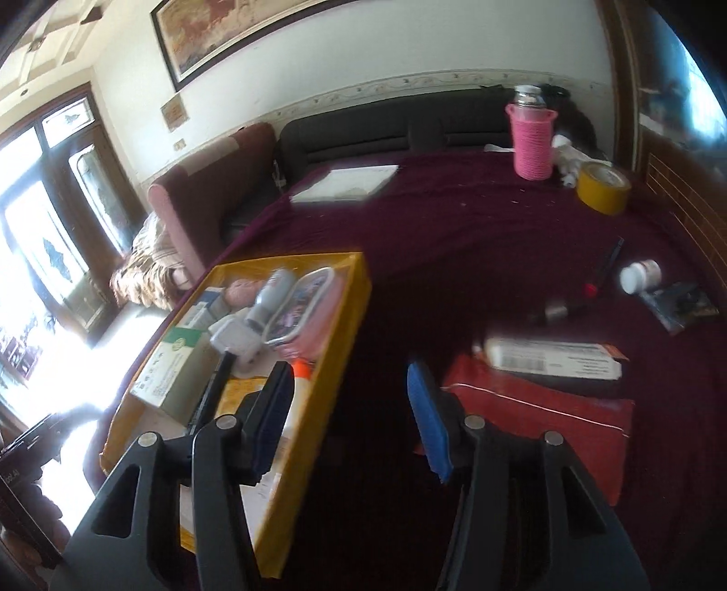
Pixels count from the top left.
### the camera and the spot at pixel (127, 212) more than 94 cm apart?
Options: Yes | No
Yes

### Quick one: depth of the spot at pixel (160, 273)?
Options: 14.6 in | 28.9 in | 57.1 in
57.1 in

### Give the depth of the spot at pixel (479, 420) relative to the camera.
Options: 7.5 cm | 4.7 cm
7.5 cm

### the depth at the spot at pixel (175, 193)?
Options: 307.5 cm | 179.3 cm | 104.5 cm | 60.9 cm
104.5 cm

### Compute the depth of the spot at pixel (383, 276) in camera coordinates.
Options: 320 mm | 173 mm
320 mm

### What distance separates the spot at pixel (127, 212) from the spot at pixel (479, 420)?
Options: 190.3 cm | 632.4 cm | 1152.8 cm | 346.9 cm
346.9 cm

